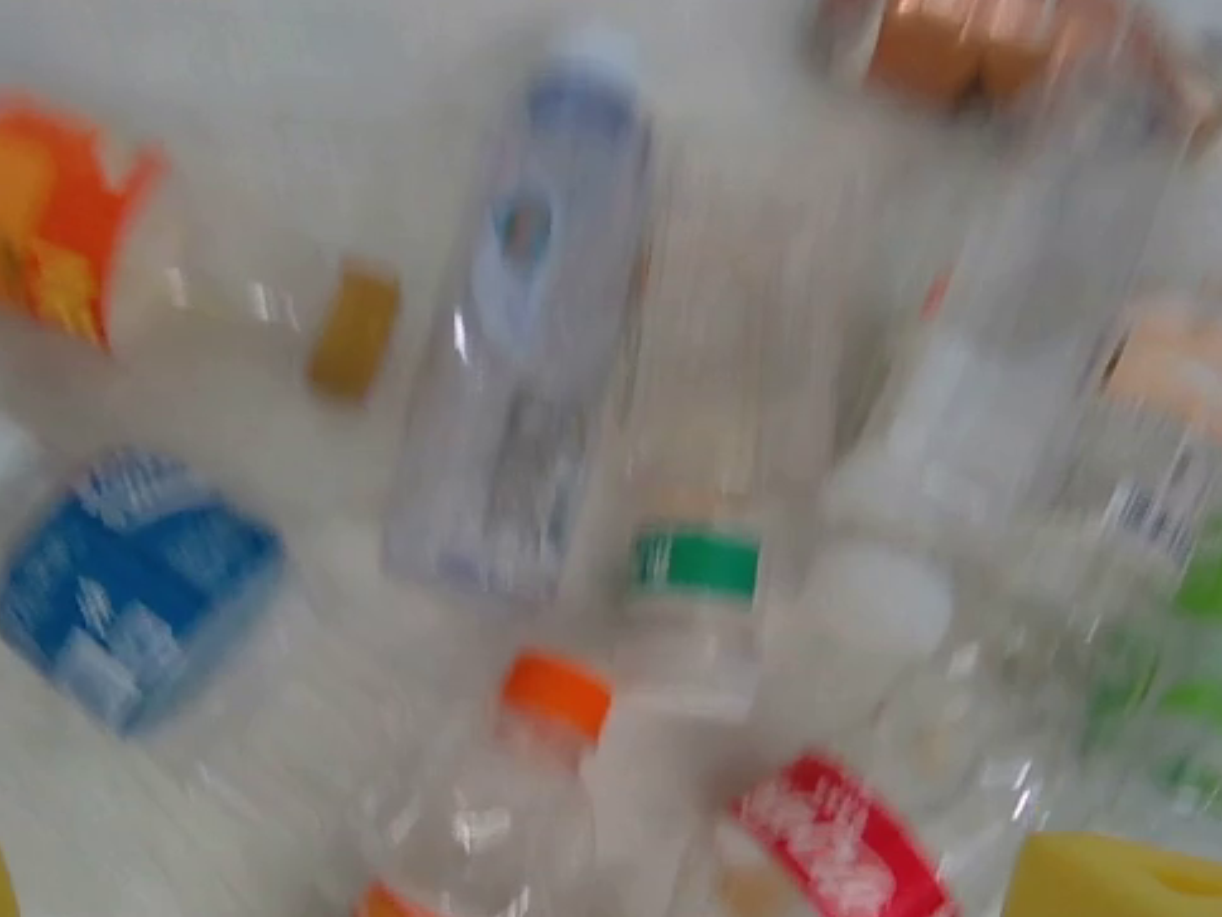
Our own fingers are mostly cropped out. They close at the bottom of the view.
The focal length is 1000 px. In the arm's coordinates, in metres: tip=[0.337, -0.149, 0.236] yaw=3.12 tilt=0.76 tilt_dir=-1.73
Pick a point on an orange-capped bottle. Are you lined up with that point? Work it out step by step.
Orange-capped bottle: at (465, 913)
Spot straight below the gripper: (417, 840)
Offset right in the image ≈ 0.011 m
Offset up in the image ≈ -0.017 m
Image right, in the arm's axes = (cos(yaw), sin(yaw)) = (cos(3.12), sin(3.12)) = (-1.000, 0.022)
Image up, in the arm's axes = (-sin(yaw), cos(yaw)) = (-0.022, -1.000)
Move = offset right × image right + offset up × image up = 0.011 × (-1.000, 0.022) + (-0.017) × (-0.022, -1.000) = (-0.011, 0.017) m
New position = tip + move = (0.337, -0.149) + (-0.011, 0.017) = (0.326, -0.132) m
Distance to move = √((-0.011)² + 0.017²) = 0.02025 m
Lined up (within 0.02 m)? 0.02025 ≥ 0.02, so no
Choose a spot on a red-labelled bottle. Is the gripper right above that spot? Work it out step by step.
Red-labelled bottle: at (821, 885)
Spot straight below the gripper: (417, 840)
Offset right in the image ≈ 0.098 m
Offset up in the image ≈ -0.011 m
Image right, in the arm's axes = (cos(yaw), sin(yaw)) = (cos(3.12), sin(3.12)) = (-1.000, 0.022)
Image up, in the arm's axes = (-sin(yaw), cos(yaw)) = (-0.022, -1.000)
Move = offset right × image right + offset up × image up = 0.098 × (-1.000, 0.022) + (-0.011) × (-0.022, -1.000) = (-0.098, 0.013) m
New position = tip + move = (0.337, -0.149) + (-0.098, 0.013) = (0.239, -0.136) m
Distance to move = √((-0.098)² + 0.013²) = 0.099 m
Lined up (within 0.02 m)? 0.099 ≥ 0.02, so no
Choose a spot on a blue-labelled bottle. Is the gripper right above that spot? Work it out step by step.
Blue-labelled bottle: at (124, 584)
Spot straight below the gripper: (417, 840)
Offset right in the image ≈ -0.072 m
Offset up in the image ≈ 0.059 m
Image right, in the arm's axes = (cos(yaw), sin(yaw)) = (cos(3.12), sin(3.12)) = (-1.000, 0.022)
Image up, in the arm's axes = (-sin(yaw), cos(yaw)) = (-0.022, -1.000)
Move = offset right × image right + offset up × image up = -0.072 × (-1.000, 0.022) + 0.059 × (-0.022, -1.000) = (0.071, -0.061) m
New position = tip + move = (0.337, -0.149) + (0.071, -0.061) = (0.408, -0.210) m
Distance to move = √(0.071² + (-0.061)²) = 0.094 m
Lined up (within 0.02 m)? 0.094 ≥ 0.02, so no
